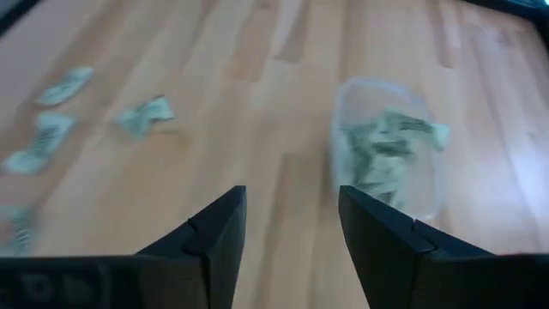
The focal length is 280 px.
| estimated depth of the bin at 388,154 | 25.1 centimeters |
| camera range to the surface at 376,27 | 41.5 centimeters |
| depth of the surface at 273,244 | 23.4 centimeters |
| nearer the camera, the surface at 181,88 or the surface at 69,136 | The surface at 69,136 |
| camera-to-surface at 202,48 distance | 33.2 centimeters |
| nearest pick (the surface at 100,199, the surface at 421,74) | The surface at 100,199 |
| real distance the bin at 388,154 to the surface at 376,27 | 25.5 centimeters |
| direct distance the surface at 69,136–the surface at 181,88 | 11.2 centimeters |
